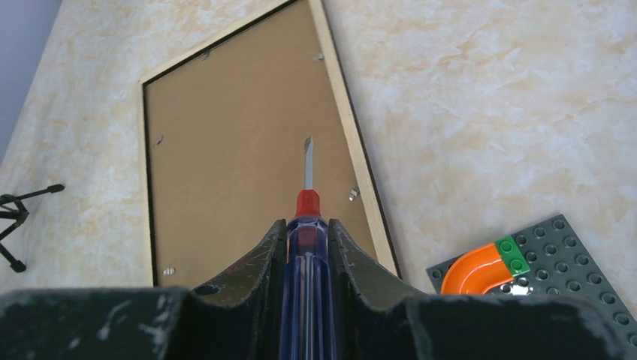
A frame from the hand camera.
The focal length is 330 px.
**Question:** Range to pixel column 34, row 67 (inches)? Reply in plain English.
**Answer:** In this image, the depth of pixel column 34, row 67 is roughly 29.9 in.

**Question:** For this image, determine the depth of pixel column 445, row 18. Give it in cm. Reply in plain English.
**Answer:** Pixel column 445, row 18 lies at roughly 36.7 cm from the camera.

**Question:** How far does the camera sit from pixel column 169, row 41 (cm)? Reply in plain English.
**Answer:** From where the picture was taken, pixel column 169, row 41 is about 55.5 cm away.

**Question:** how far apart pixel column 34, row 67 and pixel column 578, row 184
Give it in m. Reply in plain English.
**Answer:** The real-world distance between pixel column 34, row 67 and pixel column 578, row 184 is approximately 1.055 m.

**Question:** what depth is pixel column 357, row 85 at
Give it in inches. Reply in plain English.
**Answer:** The distance between the lens and pixel column 357, row 85 is 15.5 in.

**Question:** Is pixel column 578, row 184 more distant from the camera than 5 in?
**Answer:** yes

